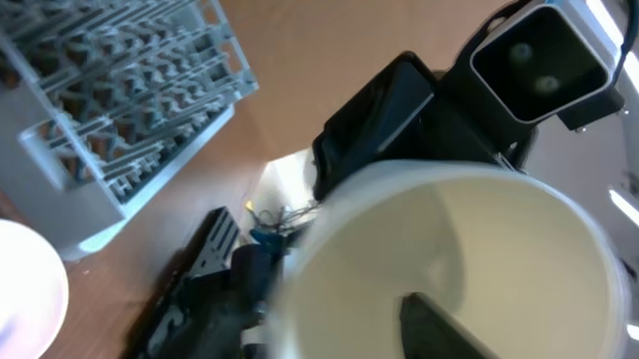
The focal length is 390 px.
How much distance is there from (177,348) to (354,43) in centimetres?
86.7

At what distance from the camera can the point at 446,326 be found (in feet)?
0.24

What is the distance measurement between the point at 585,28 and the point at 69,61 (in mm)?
526

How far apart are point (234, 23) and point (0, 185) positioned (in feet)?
2.07

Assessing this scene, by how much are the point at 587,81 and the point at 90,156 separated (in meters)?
0.37

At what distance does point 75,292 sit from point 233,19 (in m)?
0.66

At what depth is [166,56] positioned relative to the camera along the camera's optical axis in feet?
2.09

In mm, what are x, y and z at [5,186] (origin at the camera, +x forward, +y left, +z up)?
(353, 290, -7)

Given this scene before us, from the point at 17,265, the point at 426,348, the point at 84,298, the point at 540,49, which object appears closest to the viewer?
the point at 426,348

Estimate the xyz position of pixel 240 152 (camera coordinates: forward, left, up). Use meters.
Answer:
(0.849, 0.174, 0.060)

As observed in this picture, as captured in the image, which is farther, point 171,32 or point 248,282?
point 171,32

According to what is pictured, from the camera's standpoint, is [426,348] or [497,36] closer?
[426,348]

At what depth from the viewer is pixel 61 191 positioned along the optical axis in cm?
35.5

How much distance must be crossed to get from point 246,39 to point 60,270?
673mm

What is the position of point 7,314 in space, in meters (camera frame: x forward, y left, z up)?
(0.325, 0.264, -0.114)

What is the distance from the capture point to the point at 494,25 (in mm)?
252

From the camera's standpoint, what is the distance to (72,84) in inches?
18.16

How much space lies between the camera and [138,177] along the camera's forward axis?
517 mm

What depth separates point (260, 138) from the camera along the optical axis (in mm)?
979

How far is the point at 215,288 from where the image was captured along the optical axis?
1.581ft

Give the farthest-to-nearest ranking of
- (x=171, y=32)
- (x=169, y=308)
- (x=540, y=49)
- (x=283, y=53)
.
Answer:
(x=283, y=53), (x=171, y=32), (x=169, y=308), (x=540, y=49)

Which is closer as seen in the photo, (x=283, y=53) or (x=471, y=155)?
(x=471, y=155)

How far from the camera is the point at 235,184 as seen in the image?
786 millimetres
